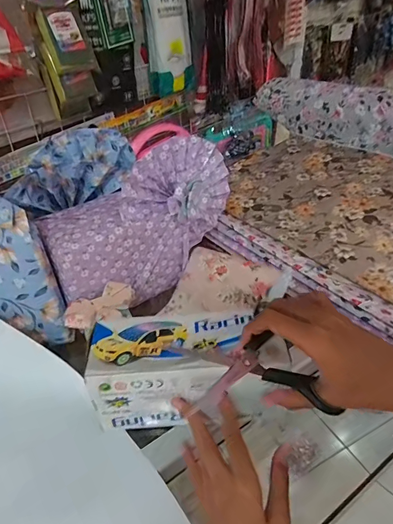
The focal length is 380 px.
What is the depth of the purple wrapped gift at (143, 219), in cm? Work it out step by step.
Opposite edges: (57, 279), (228, 175)
Real size ≈ 27.2 cm
Apparent size = √((228 - 57)² + (279 - 175)²) = 200 px
Distance = focal length · real size / apparent size = 380 · 27.2 / 200 = 51.7 cm
